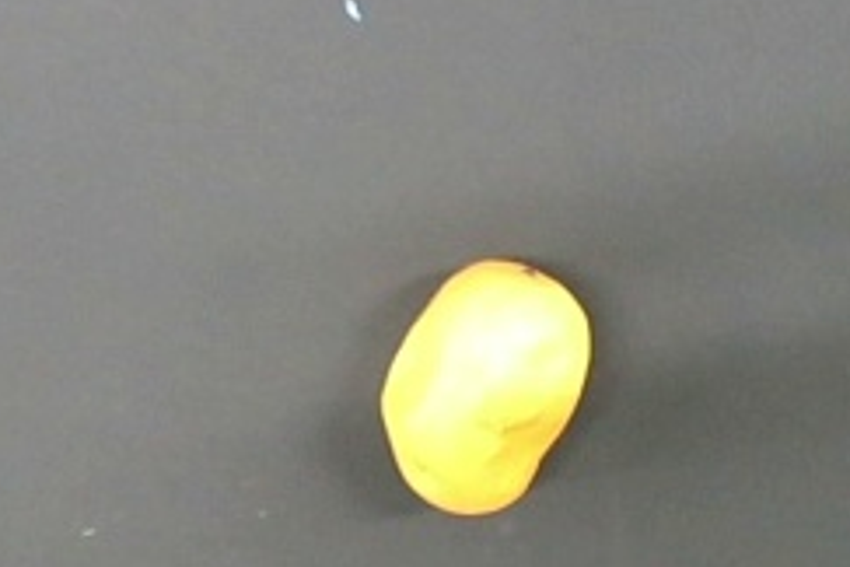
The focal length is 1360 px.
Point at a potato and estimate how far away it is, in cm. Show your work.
Position in the image: (491, 369)
Edge pixels: (427, 498), (542, 269)
Size in the image = sqrt((542 - 427)^2 + (498 - 269)^2) = 256 px
True size: about 8.8 cm
Depth = focal length * true size / size in the image = 1360 * 8.8 / 256 = 46.8 cm
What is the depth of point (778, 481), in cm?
51.1
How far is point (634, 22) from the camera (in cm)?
47.0
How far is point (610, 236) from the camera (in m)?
0.488
